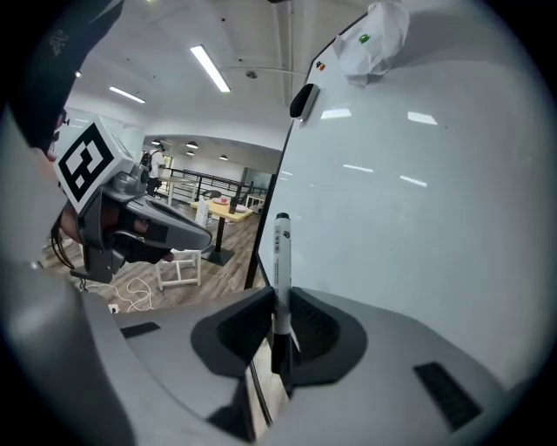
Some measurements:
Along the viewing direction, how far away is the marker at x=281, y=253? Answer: 11.8 centimetres
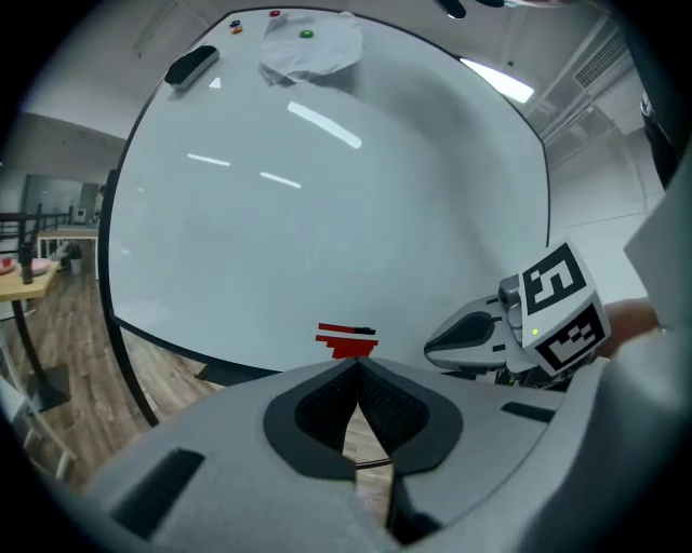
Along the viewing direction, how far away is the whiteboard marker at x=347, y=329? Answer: 25.5 centimetres
